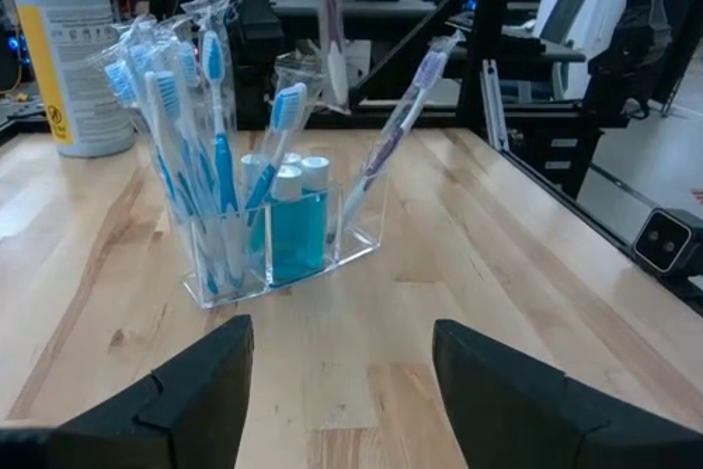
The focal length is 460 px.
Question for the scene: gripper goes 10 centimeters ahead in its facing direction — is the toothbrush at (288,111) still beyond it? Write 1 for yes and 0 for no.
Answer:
1
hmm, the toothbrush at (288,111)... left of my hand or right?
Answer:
Easy: left.
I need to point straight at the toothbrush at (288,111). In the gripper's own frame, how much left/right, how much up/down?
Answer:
Move 1.9 centimeters left and 4.4 centimeters up.
